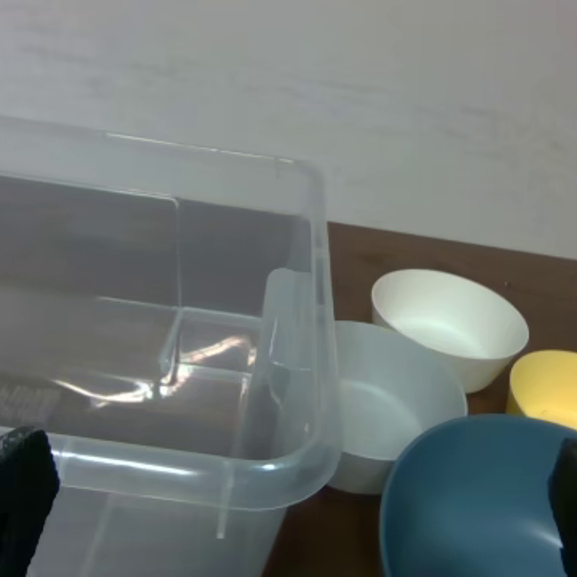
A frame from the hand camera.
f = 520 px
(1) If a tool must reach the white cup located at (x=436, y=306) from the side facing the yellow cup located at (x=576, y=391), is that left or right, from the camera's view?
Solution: right
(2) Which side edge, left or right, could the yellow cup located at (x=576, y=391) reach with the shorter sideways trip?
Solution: right
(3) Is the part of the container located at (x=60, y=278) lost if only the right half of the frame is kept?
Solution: yes
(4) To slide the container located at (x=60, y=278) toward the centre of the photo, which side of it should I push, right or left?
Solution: left
